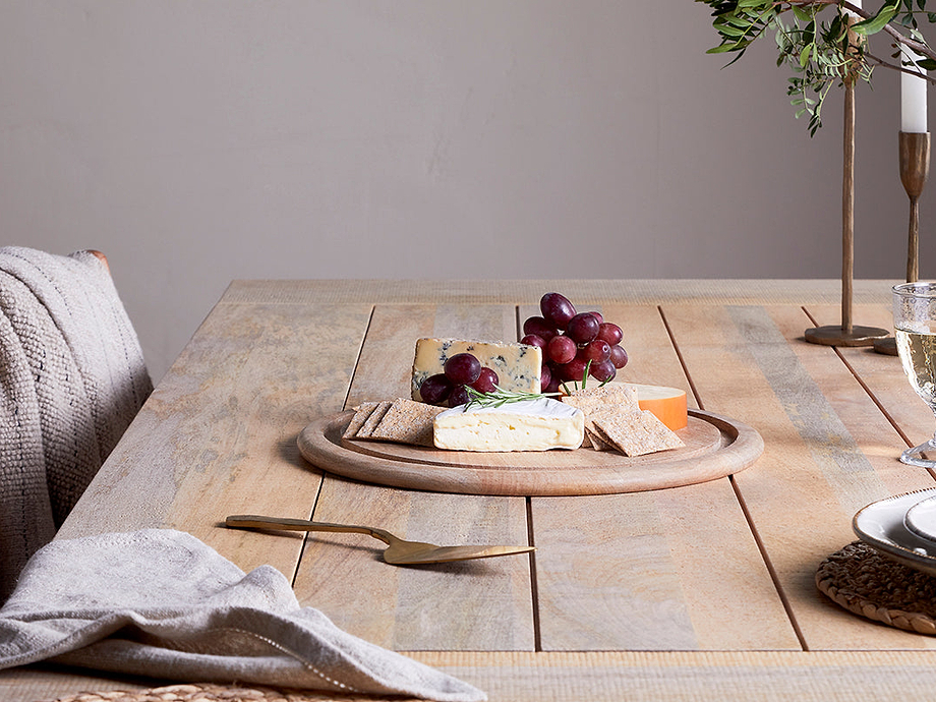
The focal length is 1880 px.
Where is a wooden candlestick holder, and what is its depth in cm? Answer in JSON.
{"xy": [847, 245], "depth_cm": 208.1}
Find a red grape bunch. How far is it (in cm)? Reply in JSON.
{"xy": [573, 343], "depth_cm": 163.5}
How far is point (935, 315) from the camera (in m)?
1.523
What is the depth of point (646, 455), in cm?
150.2
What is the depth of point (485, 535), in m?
1.370
